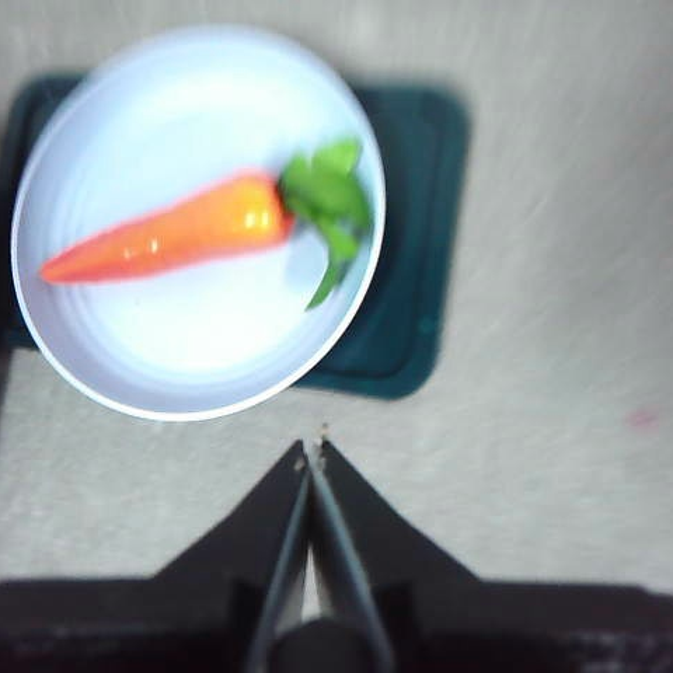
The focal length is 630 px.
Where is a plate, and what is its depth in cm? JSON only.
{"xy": [198, 105], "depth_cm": 33.6}
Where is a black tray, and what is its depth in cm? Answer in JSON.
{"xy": [386, 354], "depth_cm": 30.9}
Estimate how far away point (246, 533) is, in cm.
9.0
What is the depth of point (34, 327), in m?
0.32
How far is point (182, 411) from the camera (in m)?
0.30
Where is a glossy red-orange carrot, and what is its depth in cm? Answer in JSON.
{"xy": [239, 216], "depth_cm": 29.1}
